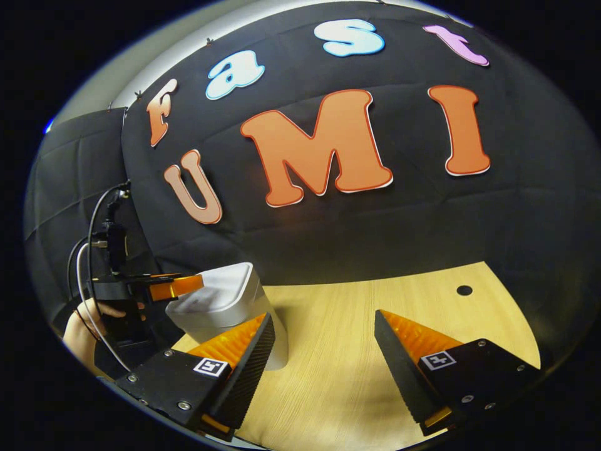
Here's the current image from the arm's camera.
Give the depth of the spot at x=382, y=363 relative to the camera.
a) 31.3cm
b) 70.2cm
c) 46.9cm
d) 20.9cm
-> a)
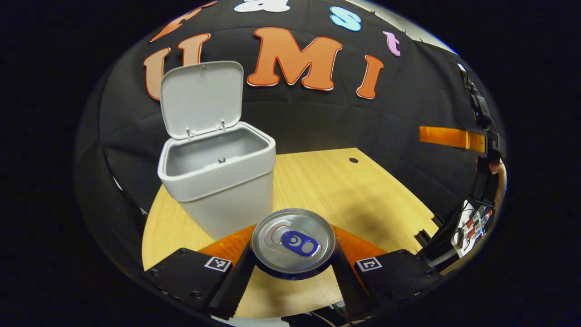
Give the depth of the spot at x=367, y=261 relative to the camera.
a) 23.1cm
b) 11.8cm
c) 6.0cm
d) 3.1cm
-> c)
